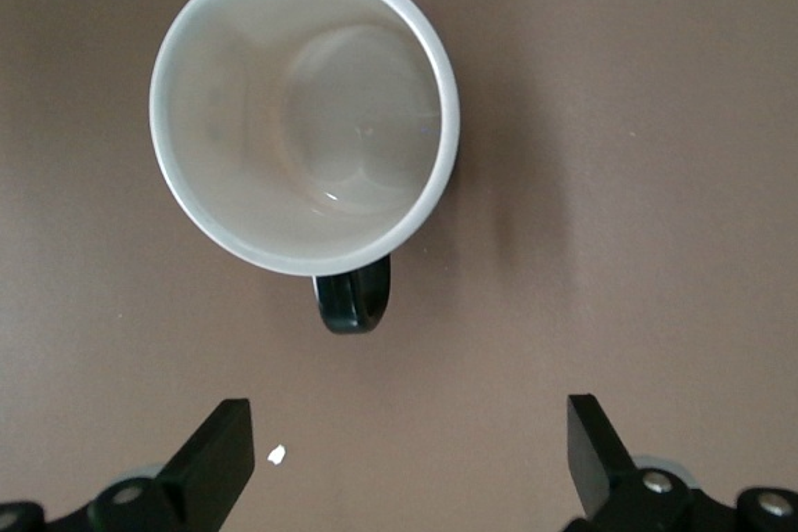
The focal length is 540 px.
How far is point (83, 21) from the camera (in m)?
0.247
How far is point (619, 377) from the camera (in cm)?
25.3
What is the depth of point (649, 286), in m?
0.245
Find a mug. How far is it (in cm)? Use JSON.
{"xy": [306, 99], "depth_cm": 24.5}
